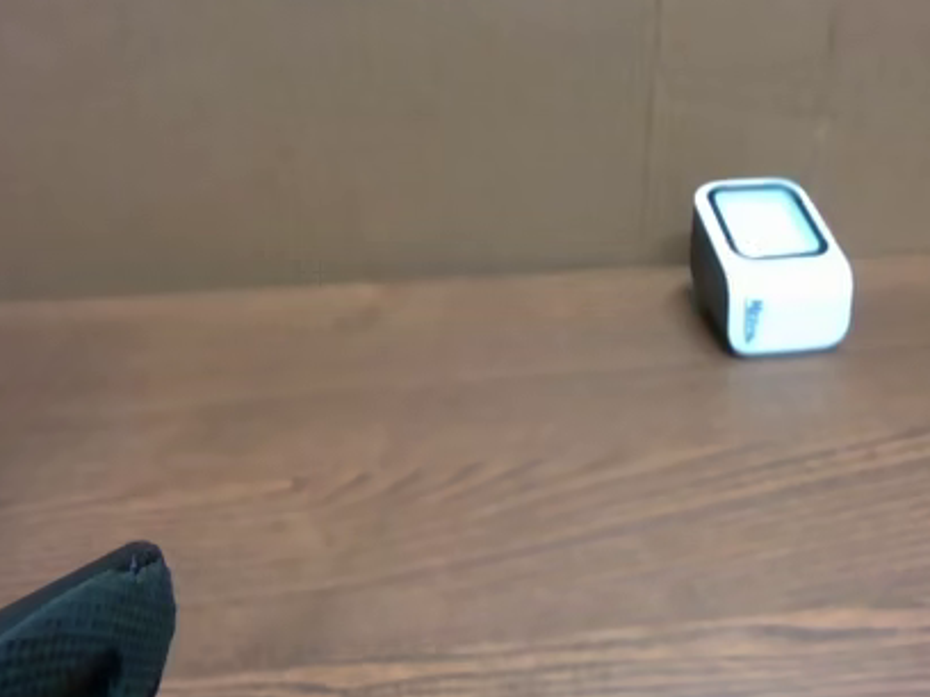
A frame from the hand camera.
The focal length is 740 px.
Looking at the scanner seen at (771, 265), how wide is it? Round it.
11 centimetres
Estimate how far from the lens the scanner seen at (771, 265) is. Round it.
50 centimetres
